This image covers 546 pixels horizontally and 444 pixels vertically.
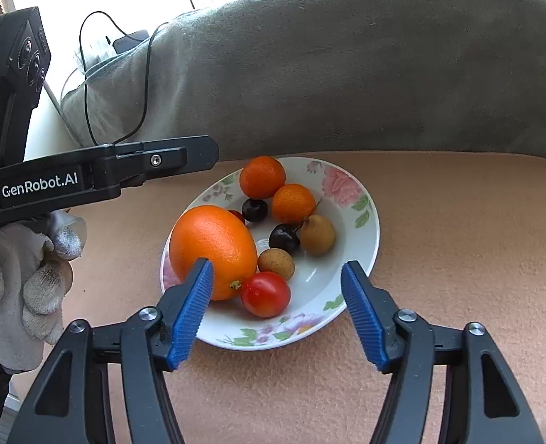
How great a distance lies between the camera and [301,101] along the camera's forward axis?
0.209m

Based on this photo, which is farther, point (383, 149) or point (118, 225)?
point (118, 225)

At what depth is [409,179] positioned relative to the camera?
207mm

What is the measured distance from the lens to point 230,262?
6.37 inches

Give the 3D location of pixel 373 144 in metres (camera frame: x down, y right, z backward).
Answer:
(-0.075, 0.099, -0.230)

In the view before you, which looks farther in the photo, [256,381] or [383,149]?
[383,149]

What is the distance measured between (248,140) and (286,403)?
0.239 meters

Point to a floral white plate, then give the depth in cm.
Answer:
[361, 252], 16.1 cm

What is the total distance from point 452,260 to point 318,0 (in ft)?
0.720

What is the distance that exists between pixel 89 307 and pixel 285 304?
248 mm

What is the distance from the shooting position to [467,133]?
17.9cm

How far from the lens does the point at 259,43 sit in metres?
0.175

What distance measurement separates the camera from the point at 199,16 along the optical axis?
17.7cm

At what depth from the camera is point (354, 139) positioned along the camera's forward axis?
0.231 m

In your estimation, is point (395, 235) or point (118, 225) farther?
point (118, 225)

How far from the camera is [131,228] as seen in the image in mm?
308

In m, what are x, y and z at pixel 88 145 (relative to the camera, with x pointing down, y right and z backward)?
(-0.148, -0.386, -0.413)

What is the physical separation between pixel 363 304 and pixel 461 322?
107 millimetres
